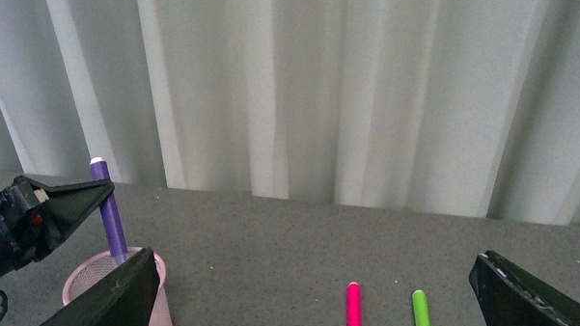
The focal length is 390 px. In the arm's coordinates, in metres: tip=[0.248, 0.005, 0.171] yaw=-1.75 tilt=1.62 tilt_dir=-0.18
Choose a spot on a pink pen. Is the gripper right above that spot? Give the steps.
Pink pen: at (354, 320)
Spot straight below the gripper: below the picture
Offset right in the picture ≈ 0.069 m
Offset up in the picture ≈ 0.221 m
Picture right, in the arm's axes = (cos(yaw), sin(yaw)) = (cos(-1.75), sin(-1.75)) = (-0.178, -0.984)
Picture up, in the arm's axes = (-sin(yaw), cos(yaw)) = (0.984, -0.178)
Move = offset right × picture right + offset up × picture up = 0.069 × (-0.178, -0.984) + 0.221 × (0.984, -0.178) = (0.205, -0.107) m
Target = tip + move = (0.248, 0.005) + (0.205, -0.107) = (0.453, -0.102) m
Length of the move = √(0.205² + (-0.107)²) = 0.231 m
Lined up (within 0.02 m)? 0.231 ≥ 0.02, so no
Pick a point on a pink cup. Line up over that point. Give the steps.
Pink cup: at (162, 323)
Spot straight below the gripper: below the picture
Offset right in the picture ≈ -0.129 m
Offset up in the picture ≈ 0.191 m
Picture right, in the arm's axes = (cos(yaw), sin(yaw)) = (cos(-1.75), sin(-1.75)) = (-0.178, -0.984)
Picture up, in the arm's axes = (-sin(yaw), cos(yaw)) = (0.984, -0.178)
Move = offset right × picture right + offset up × picture up = -0.129 × (-0.178, -0.984) + 0.191 × (0.984, -0.178) = (0.211, 0.093) m
Target = tip + move = (0.248, 0.005) + (0.211, 0.093) = (0.459, 0.098) m
Length of the move = √(0.211² + 0.093²) = 0.231 m
Lined up before moving (within 0.02 m)? 0.231 ≥ 0.02, so no
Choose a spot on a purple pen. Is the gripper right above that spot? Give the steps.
Purple pen: at (112, 217)
Spot straight below the gripper: below the picture
Offset right in the picture ≈ -0.162 m
Offset up in the picture ≈ 0.214 m
Picture right, in the arm's axes = (cos(yaw), sin(yaw)) = (cos(-1.75), sin(-1.75)) = (-0.178, -0.984)
Picture up, in the arm's axes = (-sin(yaw), cos(yaw)) = (0.984, -0.178)
Move = offset right × picture right + offset up × picture up = -0.162 × (-0.178, -0.984) + 0.214 × (0.984, -0.178) = (0.239, 0.121) m
Target = tip + move = (0.248, 0.005) + (0.239, 0.121) = (0.487, 0.126) m
Length of the move = √(0.239² + 0.121²) = 0.268 m
Lined up (within 0.02 m)? 0.268 ≥ 0.02, so no
